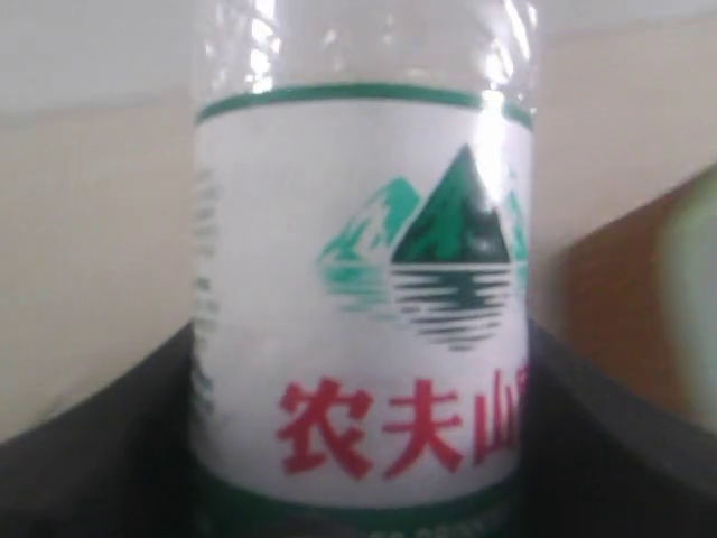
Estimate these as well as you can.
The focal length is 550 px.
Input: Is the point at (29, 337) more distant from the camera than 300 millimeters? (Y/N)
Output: Y.
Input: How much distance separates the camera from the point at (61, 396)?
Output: 354 millimeters.
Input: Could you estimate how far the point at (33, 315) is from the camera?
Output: 369 millimeters.
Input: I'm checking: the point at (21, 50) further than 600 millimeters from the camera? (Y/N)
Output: N.
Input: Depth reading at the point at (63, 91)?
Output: 411 millimeters.
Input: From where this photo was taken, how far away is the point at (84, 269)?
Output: 386 millimeters.
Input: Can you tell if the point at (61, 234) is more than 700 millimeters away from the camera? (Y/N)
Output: N.
